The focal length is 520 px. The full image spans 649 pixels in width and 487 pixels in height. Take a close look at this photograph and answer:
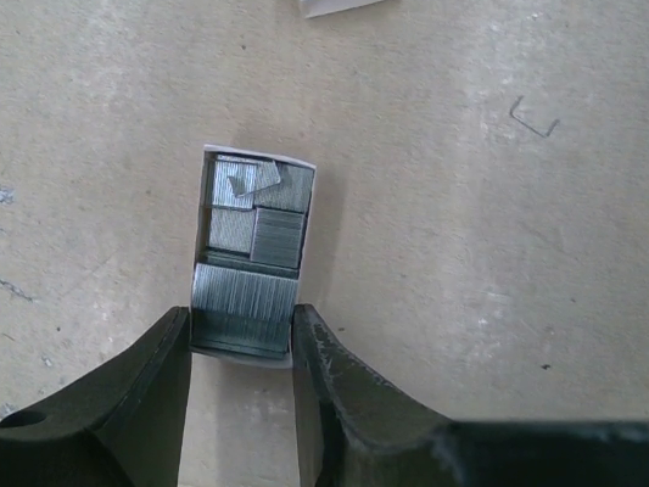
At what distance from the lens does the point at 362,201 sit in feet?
0.50

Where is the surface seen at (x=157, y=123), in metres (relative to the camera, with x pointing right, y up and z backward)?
(-0.049, 0.035, -0.148)

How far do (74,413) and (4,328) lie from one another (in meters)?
0.10

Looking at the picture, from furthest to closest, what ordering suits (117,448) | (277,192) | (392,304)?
(392,304) → (277,192) → (117,448)

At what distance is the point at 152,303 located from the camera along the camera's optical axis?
0.511ft

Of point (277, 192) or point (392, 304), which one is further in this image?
point (392, 304)

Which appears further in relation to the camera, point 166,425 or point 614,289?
point 614,289

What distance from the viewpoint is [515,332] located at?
0.528ft

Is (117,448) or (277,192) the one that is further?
(277,192)

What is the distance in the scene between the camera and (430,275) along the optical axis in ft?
0.52

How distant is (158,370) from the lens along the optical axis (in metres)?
0.10

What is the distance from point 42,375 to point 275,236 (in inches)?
3.58

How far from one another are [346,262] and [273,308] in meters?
0.03

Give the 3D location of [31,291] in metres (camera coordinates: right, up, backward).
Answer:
(-0.091, -0.015, -0.154)

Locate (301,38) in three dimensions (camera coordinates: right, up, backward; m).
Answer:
(-0.007, 0.058, -0.146)

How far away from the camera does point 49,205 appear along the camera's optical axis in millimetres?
150

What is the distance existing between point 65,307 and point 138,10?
0.300 feet

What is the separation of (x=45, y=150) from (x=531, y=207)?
0.14 meters

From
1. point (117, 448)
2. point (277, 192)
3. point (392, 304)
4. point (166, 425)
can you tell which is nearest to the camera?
point (117, 448)

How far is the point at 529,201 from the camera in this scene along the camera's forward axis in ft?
0.51

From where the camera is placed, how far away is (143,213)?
0.497 feet

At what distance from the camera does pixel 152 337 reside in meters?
0.11

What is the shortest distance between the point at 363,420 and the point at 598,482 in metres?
0.04
